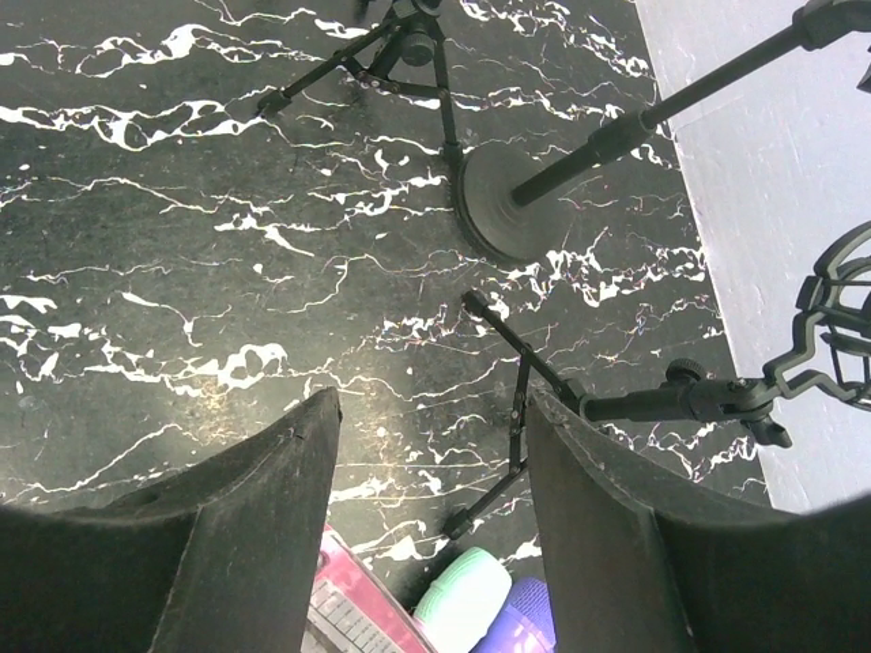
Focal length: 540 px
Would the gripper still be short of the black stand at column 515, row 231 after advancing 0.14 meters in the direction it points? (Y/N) Y.
